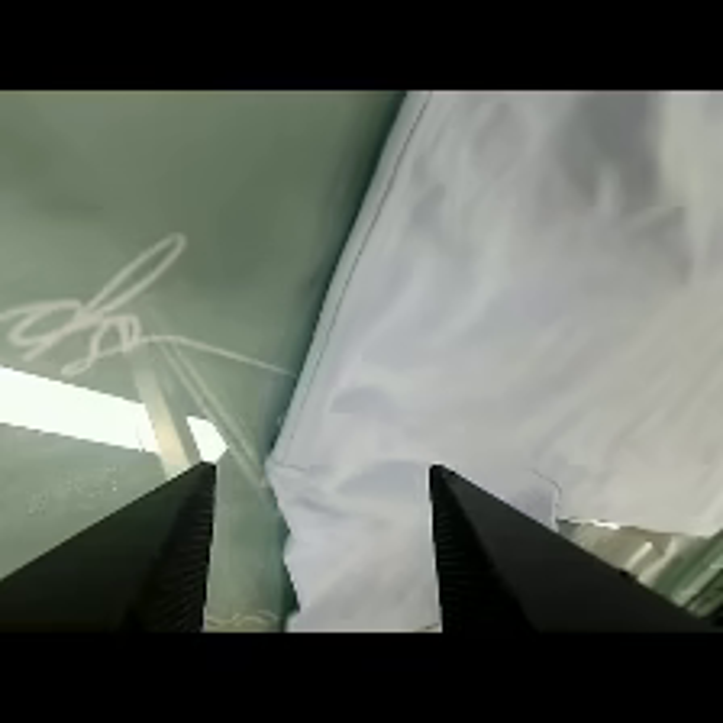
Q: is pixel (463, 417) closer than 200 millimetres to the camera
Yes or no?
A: no
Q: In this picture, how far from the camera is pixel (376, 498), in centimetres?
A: approximately 32.2 centimetres
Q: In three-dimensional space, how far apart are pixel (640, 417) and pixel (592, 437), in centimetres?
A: approximately 4.6 centimetres
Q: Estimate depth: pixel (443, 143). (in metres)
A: approximately 0.219 metres
